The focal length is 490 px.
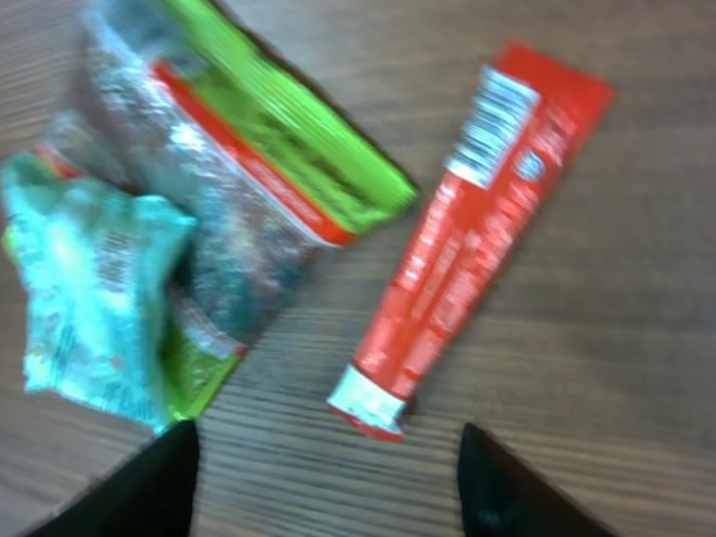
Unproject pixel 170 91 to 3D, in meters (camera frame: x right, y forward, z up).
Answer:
(-0.066, 0.165, 0.062)

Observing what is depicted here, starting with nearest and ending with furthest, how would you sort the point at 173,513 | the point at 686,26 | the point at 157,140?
the point at 173,513, the point at 686,26, the point at 157,140

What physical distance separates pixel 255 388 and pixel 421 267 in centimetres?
11.0

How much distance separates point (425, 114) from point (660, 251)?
0.087 meters

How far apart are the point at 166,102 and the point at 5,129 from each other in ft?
0.429

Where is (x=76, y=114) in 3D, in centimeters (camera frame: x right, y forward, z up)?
(-11.4, 18.8, 6.3)

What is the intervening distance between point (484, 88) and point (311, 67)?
62 millimetres

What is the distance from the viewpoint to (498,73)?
153 millimetres

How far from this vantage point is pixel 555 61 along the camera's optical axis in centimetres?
14.9

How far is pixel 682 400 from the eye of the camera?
0.170 metres

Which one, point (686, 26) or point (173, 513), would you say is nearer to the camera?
point (173, 513)

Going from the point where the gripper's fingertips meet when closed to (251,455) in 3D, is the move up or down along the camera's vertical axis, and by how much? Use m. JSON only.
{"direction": "down", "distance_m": 0.063}

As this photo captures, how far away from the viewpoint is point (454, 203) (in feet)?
0.535

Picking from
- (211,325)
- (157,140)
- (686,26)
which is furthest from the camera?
(211,325)

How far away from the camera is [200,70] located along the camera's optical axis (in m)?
0.168

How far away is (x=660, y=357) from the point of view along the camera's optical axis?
16.8 cm

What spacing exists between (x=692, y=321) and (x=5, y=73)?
0.306 meters

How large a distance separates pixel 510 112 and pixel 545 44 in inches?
0.86

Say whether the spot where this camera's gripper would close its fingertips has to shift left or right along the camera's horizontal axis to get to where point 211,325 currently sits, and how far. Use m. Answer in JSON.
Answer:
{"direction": "left", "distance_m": 0.056}

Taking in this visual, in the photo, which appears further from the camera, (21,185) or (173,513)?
(21,185)

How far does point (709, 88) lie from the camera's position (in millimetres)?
140

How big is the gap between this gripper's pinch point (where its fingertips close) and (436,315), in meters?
0.089

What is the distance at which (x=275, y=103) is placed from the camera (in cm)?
17.1

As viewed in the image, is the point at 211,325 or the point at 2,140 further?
the point at 2,140

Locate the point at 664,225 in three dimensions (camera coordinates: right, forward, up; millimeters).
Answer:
(95, 155, 13)

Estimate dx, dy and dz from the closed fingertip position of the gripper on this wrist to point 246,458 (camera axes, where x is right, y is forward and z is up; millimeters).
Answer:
(-52, 155, -65)

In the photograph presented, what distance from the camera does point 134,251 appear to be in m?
0.177
